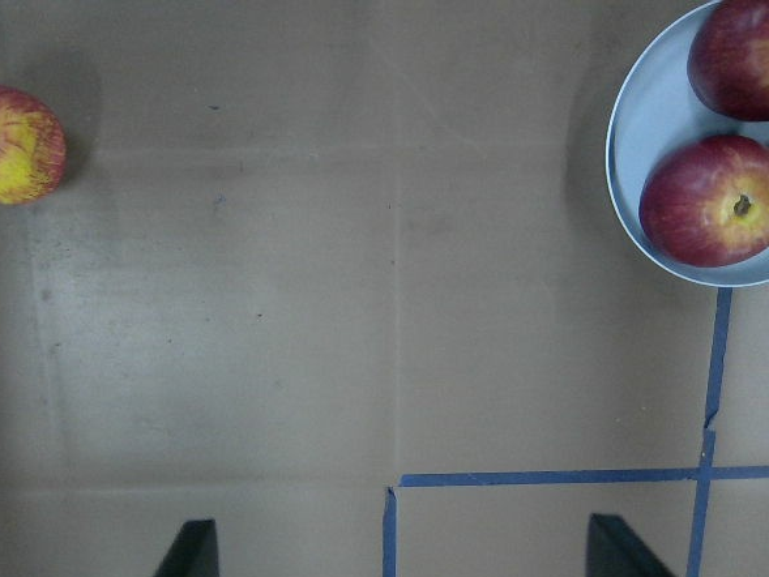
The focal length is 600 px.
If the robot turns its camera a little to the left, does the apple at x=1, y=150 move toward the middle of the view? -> yes
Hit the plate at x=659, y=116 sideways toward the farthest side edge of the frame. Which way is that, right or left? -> left
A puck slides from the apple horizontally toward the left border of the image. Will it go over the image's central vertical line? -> no
